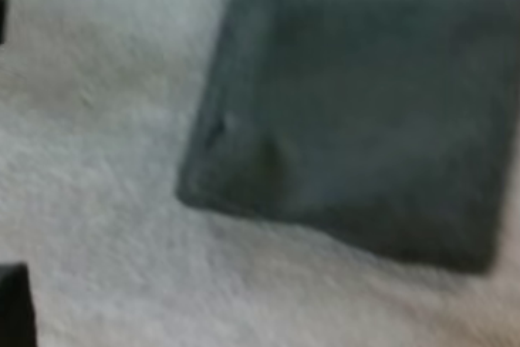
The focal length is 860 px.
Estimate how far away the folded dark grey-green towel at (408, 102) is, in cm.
42.3
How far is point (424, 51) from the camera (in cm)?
42.3
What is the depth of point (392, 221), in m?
0.399
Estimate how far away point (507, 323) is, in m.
0.374
